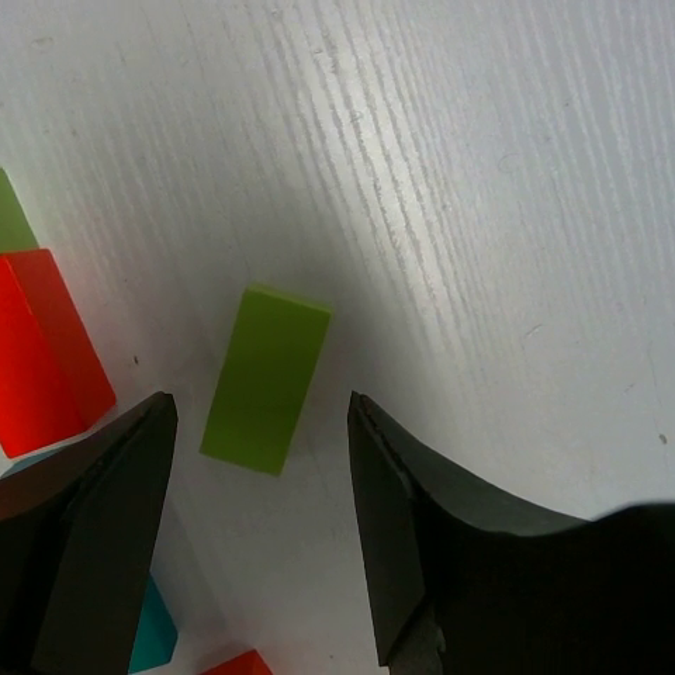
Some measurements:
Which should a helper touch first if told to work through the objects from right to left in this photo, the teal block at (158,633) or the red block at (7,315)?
the teal block

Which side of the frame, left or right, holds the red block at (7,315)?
left

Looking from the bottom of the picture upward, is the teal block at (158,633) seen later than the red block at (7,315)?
no

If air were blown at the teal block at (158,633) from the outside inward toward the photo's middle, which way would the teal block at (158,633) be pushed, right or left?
right

